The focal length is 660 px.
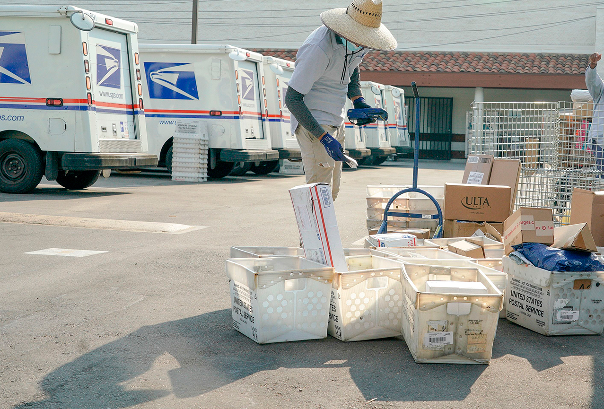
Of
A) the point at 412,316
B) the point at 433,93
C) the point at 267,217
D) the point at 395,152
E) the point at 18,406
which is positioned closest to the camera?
the point at 18,406

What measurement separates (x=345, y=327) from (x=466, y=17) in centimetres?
2973

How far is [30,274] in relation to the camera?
520cm

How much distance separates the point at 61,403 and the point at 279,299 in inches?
47.5

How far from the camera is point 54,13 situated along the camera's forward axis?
388 inches

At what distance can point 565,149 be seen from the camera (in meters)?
6.87

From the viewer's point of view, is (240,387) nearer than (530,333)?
Yes

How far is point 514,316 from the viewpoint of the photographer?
4.14 meters

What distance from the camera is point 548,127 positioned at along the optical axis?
6755 millimetres

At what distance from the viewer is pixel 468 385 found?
10.1 ft

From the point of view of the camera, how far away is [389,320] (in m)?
3.74

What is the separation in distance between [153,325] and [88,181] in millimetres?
7846

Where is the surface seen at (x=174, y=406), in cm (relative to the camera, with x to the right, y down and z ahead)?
(-54, 85, 282)

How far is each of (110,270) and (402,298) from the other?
2660 mm

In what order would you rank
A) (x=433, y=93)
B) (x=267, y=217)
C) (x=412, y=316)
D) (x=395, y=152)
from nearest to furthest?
(x=412, y=316) < (x=267, y=217) < (x=395, y=152) < (x=433, y=93)

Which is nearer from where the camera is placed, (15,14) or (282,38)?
(15,14)

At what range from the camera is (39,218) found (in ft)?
25.5

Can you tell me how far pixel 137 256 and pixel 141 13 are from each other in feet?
99.2

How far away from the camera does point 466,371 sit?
3277mm

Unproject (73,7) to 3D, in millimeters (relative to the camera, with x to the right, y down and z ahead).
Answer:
(-3321, -2872, 9791)

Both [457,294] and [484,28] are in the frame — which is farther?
[484,28]

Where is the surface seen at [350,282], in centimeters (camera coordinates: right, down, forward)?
(27, 43, 362)

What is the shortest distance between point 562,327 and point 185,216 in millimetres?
5528
